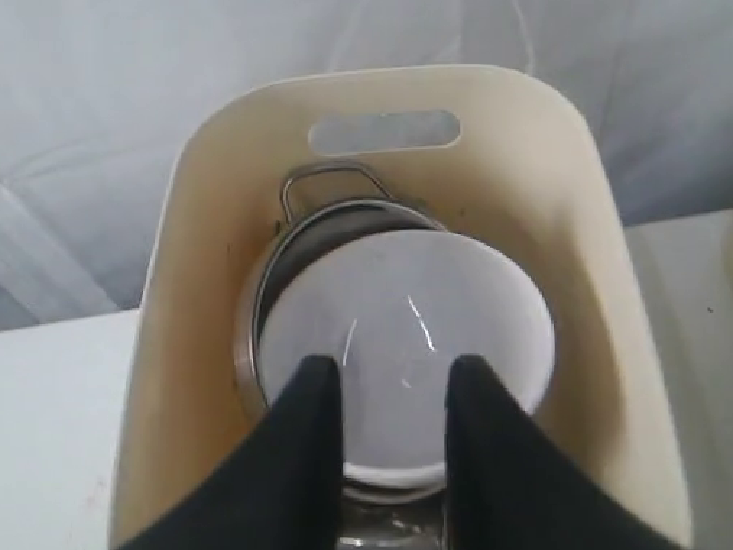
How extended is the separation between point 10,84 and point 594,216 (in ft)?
0.988

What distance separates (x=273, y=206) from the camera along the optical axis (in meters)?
0.381

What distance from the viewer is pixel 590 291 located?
0.989 ft

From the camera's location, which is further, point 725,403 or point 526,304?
point 725,403

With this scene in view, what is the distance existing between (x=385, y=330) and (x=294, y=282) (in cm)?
4.3

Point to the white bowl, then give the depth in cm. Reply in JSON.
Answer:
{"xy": [408, 337], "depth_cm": 26.9}

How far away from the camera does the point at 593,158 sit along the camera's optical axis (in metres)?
0.286

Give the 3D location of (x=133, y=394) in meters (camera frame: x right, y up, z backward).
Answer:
(-0.080, -0.040, -0.252)

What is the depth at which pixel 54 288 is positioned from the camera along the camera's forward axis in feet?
1.769

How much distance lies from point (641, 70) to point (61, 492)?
40.1 centimetres

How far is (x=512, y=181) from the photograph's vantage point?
0.359m

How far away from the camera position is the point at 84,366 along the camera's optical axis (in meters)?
0.425

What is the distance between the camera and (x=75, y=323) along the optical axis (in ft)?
1.443

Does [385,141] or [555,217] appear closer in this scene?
[555,217]

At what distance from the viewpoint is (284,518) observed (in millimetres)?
75

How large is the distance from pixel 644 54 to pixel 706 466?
22.8 cm

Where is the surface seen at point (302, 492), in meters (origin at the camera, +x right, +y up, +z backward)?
(-0.007, -0.024, -0.081)

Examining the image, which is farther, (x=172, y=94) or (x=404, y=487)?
(x=172, y=94)
